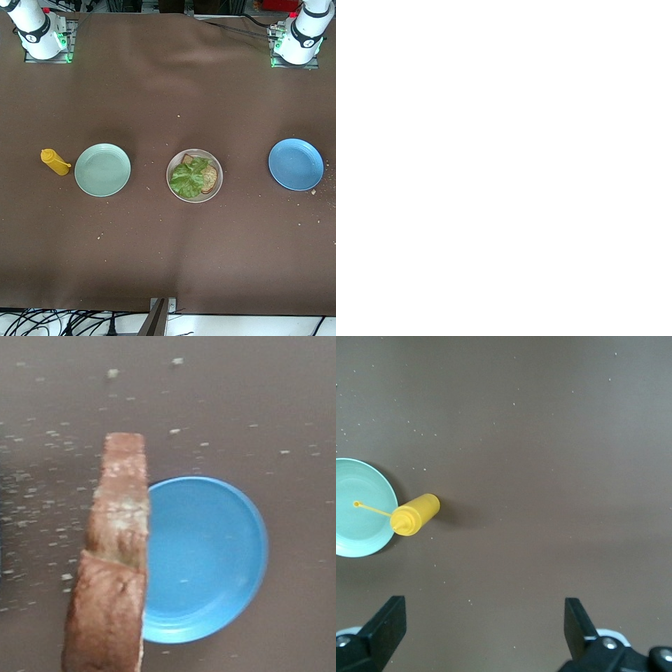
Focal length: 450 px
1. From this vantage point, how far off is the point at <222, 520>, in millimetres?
Roughly 510 mm.
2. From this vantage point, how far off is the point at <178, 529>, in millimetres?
Roughly 499 mm.
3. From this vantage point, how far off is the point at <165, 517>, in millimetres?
Roughly 489 mm.
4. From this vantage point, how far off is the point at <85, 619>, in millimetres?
Roughly 89 mm.
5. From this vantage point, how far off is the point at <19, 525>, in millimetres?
Roughly 445 mm.
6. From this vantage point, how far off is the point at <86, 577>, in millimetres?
Roughly 93 mm.
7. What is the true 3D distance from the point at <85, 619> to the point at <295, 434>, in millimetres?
They're about 478 mm apart.
